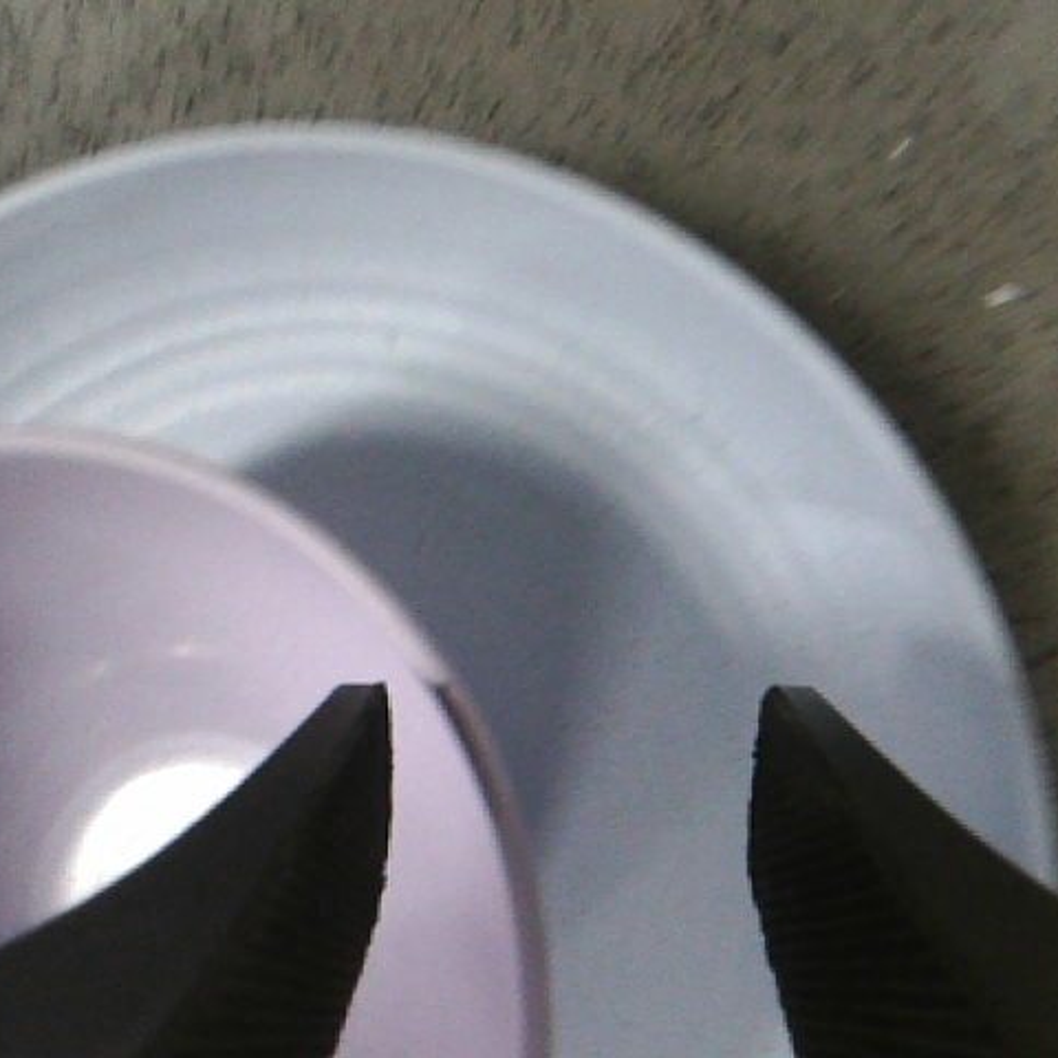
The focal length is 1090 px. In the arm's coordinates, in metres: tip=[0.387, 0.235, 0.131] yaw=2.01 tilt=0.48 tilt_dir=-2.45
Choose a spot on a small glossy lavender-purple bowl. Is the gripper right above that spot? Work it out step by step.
Small glossy lavender-purple bowl: pixel (111, 622)
Where the gripper would land: (617, 720)
Error right in the image ≈ -0.081 m
Error up in the image ≈ 0.013 m
Image right, in the arm's axes = (cos(yaw), sin(yaw)) = (cos(2.01), sin(2.01)) = (-0.425, 0.905)
Image up, in the arm's axes = (-sin(yaw), cos(yaw)) = (-0.905, -0.425)
Move = error right × image right + error up × image up = -0.081 × (-0.425, 0.905) + 0.013 × (-0.905, -0.425) = (0.023, -0.079) m
Target = tip + move = (0.387, 0.235) + (0.023, -0.079) = (0.410, 0.156) m
Distance to move = √(0.023² + (-0.079)²) = 0.082 m
Lined up (within 0.02 m)? 0.082 ≥ 0.02, so no
